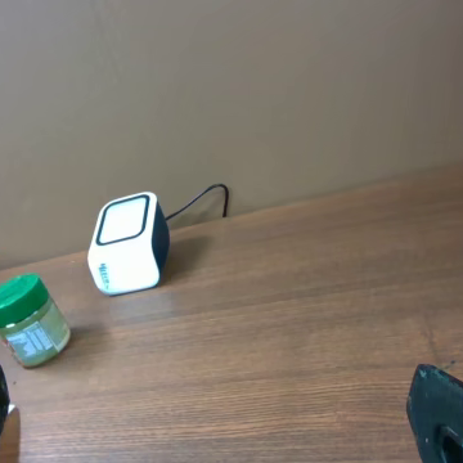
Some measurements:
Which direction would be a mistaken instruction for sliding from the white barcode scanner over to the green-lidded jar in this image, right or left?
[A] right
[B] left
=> A
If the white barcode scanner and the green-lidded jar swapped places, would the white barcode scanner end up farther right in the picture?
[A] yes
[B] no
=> B
